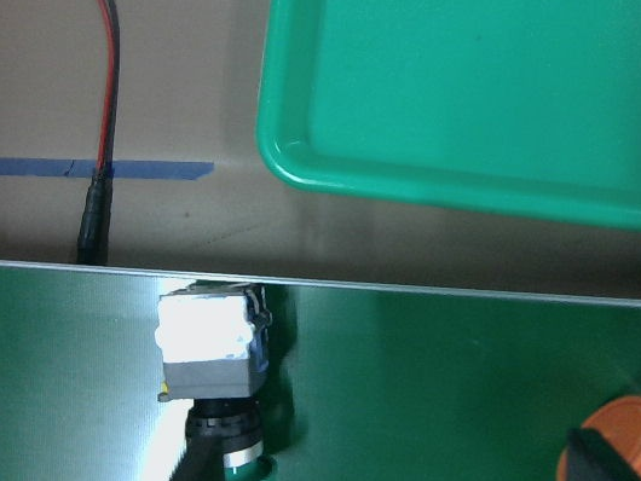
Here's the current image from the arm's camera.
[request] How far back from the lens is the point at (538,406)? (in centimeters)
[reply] 21.9
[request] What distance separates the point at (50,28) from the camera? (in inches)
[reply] 12.5
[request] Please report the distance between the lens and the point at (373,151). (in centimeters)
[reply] 29.2
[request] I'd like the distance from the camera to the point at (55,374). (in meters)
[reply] 0.241
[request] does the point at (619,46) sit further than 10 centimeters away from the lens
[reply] yes
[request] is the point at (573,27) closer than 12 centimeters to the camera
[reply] no
